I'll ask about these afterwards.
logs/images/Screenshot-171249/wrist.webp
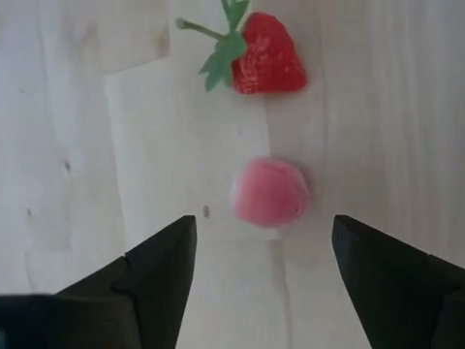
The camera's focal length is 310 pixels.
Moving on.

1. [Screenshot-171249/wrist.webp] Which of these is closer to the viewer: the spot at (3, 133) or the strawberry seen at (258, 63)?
strawberry seen at (258, 63)
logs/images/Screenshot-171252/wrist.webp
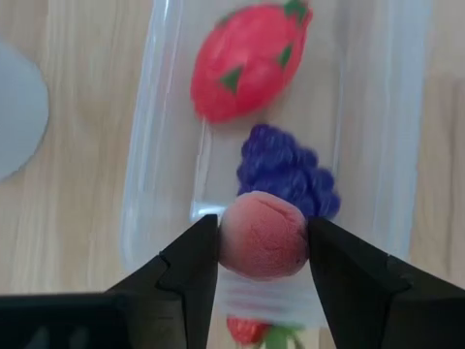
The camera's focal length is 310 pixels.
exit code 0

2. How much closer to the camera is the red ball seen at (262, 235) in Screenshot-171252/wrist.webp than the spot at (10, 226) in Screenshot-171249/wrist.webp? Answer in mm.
131
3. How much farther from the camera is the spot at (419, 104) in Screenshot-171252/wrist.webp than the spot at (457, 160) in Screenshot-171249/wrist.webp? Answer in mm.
66
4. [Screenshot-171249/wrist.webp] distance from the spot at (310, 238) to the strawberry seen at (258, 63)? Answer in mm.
79
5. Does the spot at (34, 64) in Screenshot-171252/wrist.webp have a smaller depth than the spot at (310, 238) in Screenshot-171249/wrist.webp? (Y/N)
N
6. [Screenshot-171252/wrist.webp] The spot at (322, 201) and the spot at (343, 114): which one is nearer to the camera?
spot at (322, 201)
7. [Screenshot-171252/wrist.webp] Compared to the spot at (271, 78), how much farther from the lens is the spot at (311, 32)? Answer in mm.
41
